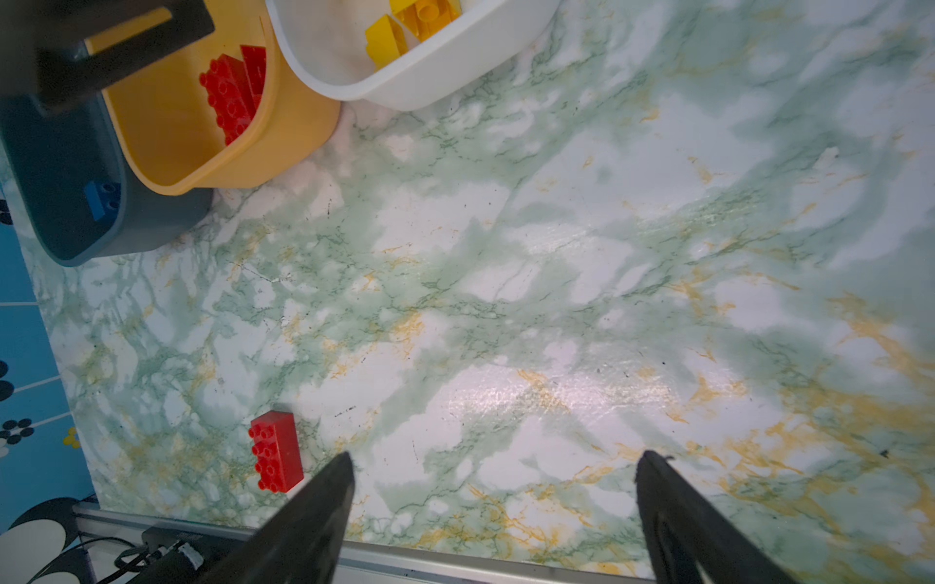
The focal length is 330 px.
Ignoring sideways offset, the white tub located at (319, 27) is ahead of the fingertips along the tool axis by 18.4 cm.
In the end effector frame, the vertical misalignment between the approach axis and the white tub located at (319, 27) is 13.0 cm up.
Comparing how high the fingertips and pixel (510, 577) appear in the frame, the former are higher.
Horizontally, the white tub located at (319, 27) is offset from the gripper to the left.
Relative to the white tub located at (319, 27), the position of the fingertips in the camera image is lower.
